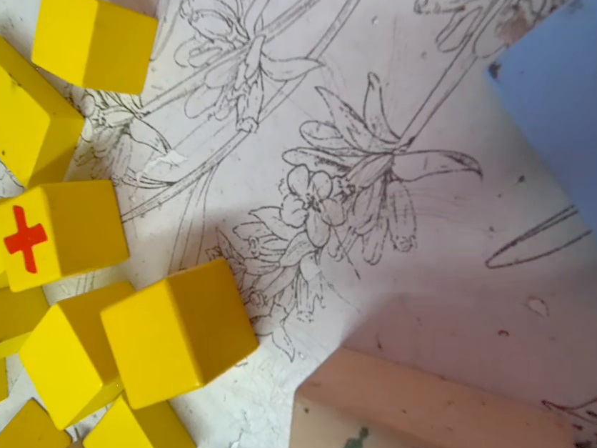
- At what distance from the camera does the yellow cube at 181,334 appear? Report lengths in cm. No need to be exact. Reply in plain English.
- That's 13 cm.
- What's your best estimate of how long the yellow cube at 181,334 is? Report lengths in cm. No need to be exact. Reply in plain English.
- I'd guess 4 cm.
